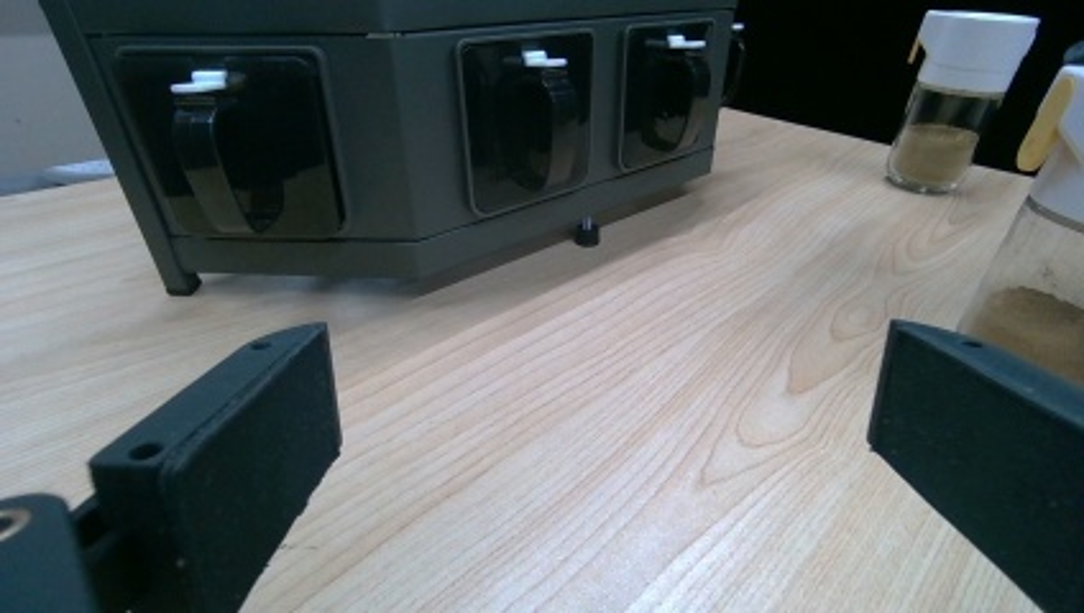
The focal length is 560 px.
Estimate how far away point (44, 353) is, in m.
0.236
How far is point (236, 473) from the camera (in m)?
0.065
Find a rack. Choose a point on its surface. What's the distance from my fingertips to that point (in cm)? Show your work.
Where the fingertips would meet: at (589, 344), depth ≈ 11.4 cm
Rack: at (410, 126), depth ≈ 22.5 cm
Forward = object depth - fingertip depth = 22.5 - 11.4 = 11.1 cm
Right of the fingertips ≈ -6.3 cm
Down from the fingertips ≈ -8.1 cm
Straight-line distance = sqrt(forward^2 + right^2 + down^2) = sqrt(11.1^2 + (-6.3)^2 + (-8.1)^2) = 15.1 cm
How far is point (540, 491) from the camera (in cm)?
18.2
